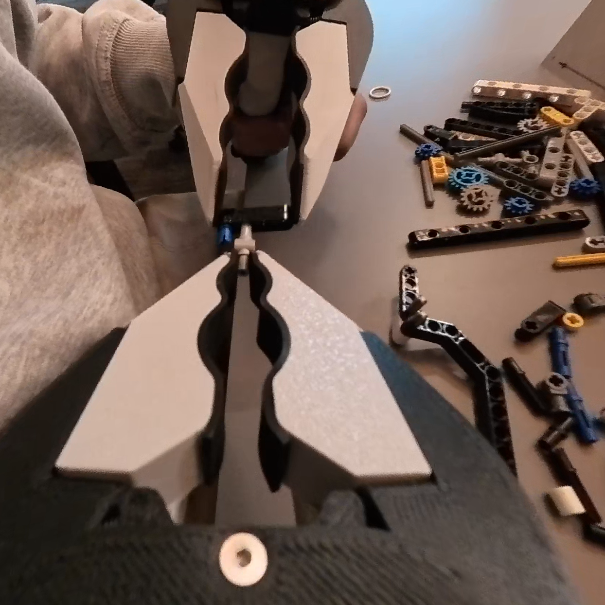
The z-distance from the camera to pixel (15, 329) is one hundred forty millimetres.
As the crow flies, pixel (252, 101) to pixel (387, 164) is one hundred two millimetres.
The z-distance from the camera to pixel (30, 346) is one hundred thirty-seven millimetres.
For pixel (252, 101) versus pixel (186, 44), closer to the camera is pixel (186, 44).
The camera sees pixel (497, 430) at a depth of one hundred sixty-eight millimetres.
